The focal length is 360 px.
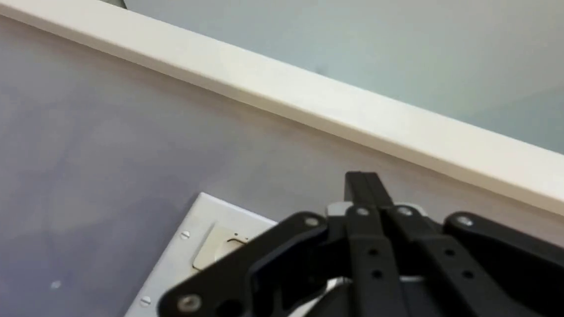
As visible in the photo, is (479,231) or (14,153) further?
(14,153)

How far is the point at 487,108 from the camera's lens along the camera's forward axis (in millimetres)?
1088

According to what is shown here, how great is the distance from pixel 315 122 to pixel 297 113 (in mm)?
17

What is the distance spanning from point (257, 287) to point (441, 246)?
5.1 centimetres

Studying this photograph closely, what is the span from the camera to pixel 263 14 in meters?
1.181

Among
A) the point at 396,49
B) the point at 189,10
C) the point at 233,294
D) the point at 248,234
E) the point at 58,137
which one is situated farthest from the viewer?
the point at 189,10

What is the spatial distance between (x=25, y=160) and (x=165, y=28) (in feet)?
0.532

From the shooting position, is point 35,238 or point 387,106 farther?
point 387,106

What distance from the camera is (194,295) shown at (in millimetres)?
88

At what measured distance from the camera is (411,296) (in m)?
0.088

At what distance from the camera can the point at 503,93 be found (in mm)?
1028

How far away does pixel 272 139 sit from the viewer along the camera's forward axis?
0.297 meters

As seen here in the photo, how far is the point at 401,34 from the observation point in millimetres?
1028

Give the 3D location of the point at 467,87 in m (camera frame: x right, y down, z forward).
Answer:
(0.557, -0.212, 1.065)

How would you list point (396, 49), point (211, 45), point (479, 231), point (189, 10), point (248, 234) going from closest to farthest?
point (479, 231) → point (248, 234) → point (211, 45) → point (396, 49) → point (189, 10)

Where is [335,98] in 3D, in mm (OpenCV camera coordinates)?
(45, -50, 302)

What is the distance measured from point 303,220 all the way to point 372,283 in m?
0.039

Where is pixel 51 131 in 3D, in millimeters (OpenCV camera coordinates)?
(-183, -22, 297)

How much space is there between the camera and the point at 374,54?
112.1 centimetres

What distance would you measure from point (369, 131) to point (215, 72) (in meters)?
0.139

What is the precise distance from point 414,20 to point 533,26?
281 millimetres

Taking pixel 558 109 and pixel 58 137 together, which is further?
pixel 558 109

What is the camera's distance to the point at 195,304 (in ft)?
0.280
